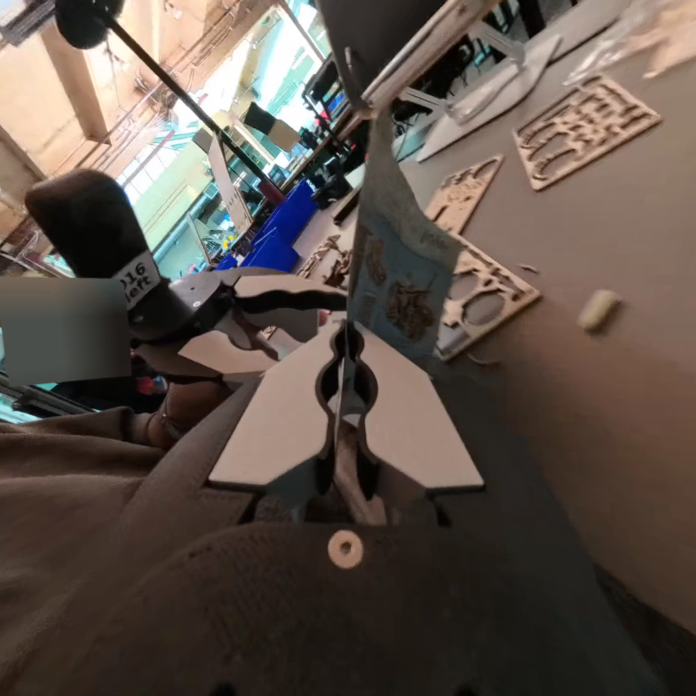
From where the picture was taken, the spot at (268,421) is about 7.9 centimetres away.
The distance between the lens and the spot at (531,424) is 17.9 centimetres.
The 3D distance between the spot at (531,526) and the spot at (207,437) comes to 7.5 centimetres.
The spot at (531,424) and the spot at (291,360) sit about 15.8 centimetres from each other.
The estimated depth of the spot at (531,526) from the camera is 5.7 centimetres.
